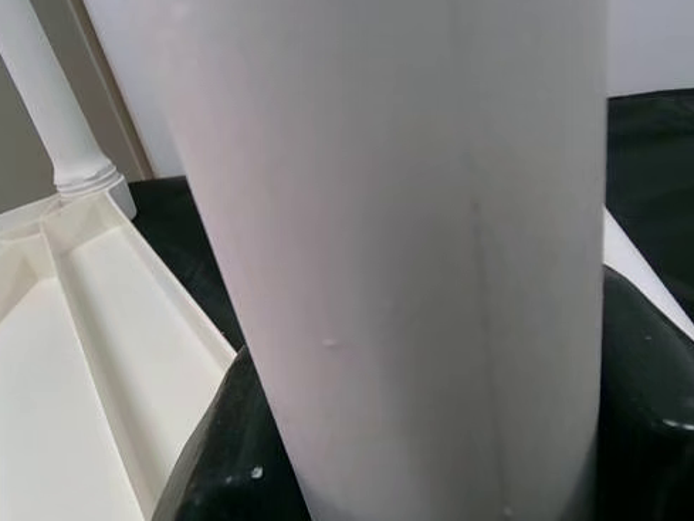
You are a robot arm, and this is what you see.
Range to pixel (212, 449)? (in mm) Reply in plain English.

In this image, the depth of pixel (212, 449) is roughly 60 mm.

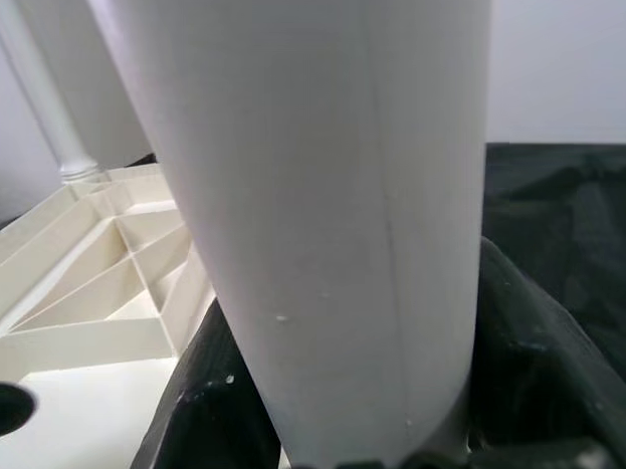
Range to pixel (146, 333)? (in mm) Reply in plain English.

In this image, the depth of pixel (146, 333) is roughly 235 mm.

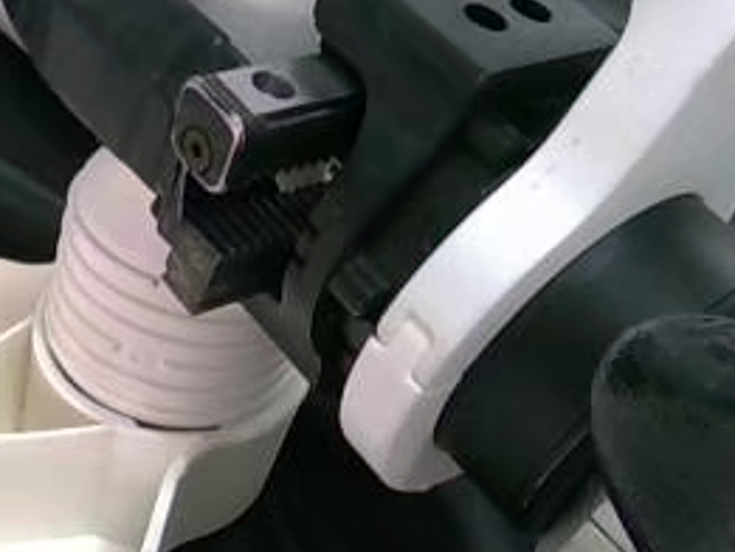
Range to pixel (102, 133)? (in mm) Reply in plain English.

In this image, the depth of pixel (102, 133) is roughly 153 mm.

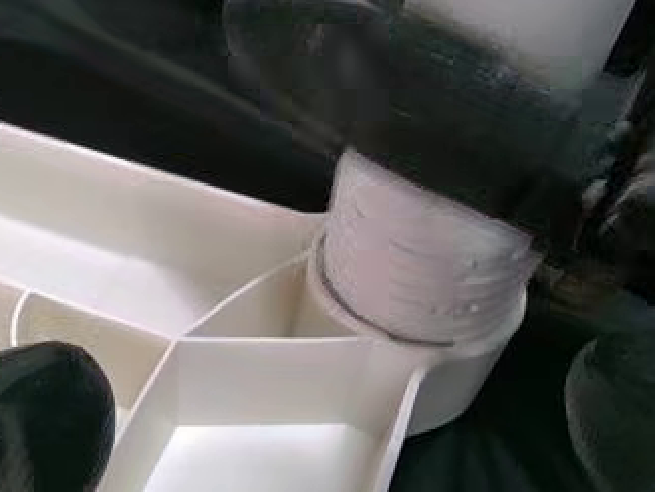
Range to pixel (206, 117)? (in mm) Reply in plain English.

In this image, the depth of pixel (206, 117) is roughly 284 mm.

